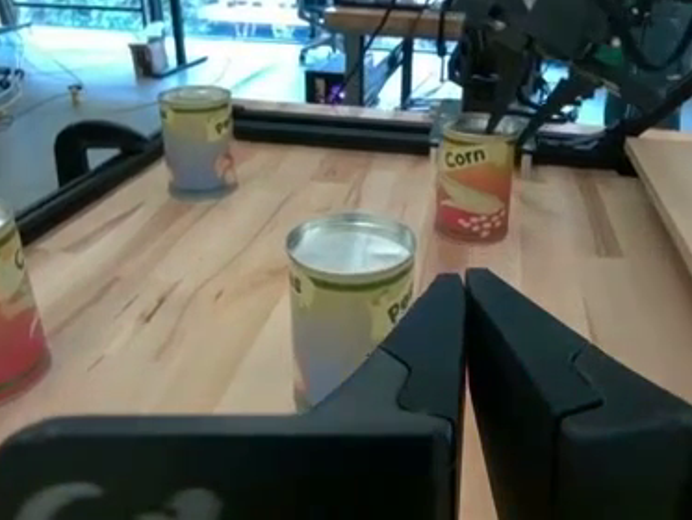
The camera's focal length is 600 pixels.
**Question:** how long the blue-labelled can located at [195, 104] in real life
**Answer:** 10.3cm

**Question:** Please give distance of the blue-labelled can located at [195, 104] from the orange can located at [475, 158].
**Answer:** 26.3cm

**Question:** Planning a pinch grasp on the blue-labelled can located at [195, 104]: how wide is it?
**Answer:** 6.1cm

